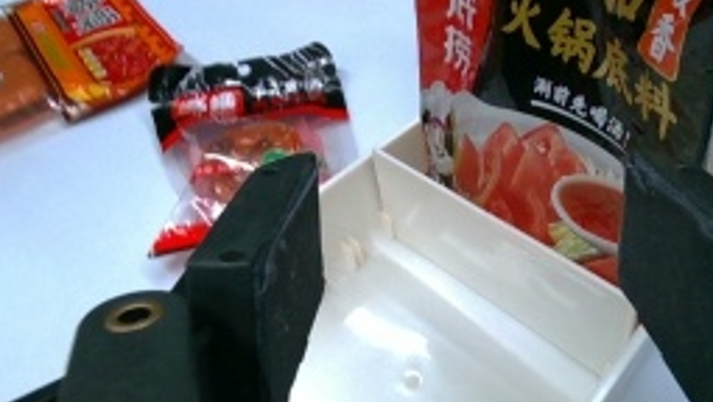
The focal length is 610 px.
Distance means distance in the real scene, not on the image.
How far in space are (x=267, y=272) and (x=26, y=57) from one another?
0.43 metres

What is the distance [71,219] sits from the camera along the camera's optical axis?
1.134 ft

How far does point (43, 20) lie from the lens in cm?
47.9

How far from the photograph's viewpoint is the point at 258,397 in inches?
2.97

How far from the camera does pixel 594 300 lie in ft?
0.69

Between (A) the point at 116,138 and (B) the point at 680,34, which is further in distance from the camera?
(A) the point at 116,138

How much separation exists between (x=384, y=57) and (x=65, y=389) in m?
0.38

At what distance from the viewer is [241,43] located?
451 millimetres

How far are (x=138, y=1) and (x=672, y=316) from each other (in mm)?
513

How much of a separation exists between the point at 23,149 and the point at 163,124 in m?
0.09

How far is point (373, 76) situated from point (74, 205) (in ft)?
0.64

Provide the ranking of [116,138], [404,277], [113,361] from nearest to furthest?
[113,361] → [404,277] → [116,138]

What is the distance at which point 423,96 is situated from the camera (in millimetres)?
272

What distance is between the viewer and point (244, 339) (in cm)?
7.3

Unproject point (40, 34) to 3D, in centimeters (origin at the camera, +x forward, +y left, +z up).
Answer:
(46.2, 23.0, 12.3)

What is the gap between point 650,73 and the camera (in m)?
0.15

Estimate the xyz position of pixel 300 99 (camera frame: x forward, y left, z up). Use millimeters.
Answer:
(383, 34, 64)

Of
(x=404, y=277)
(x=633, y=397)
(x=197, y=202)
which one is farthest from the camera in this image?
(x=197, y=202)

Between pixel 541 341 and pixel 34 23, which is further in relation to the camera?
pixel 34 23

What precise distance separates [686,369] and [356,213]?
20.9 cm

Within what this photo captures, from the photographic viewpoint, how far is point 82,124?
1.323ft

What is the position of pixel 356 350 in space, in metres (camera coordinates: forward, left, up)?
(0.264, -0.001, -0.063)

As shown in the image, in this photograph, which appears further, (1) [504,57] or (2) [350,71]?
(2) [350,71]
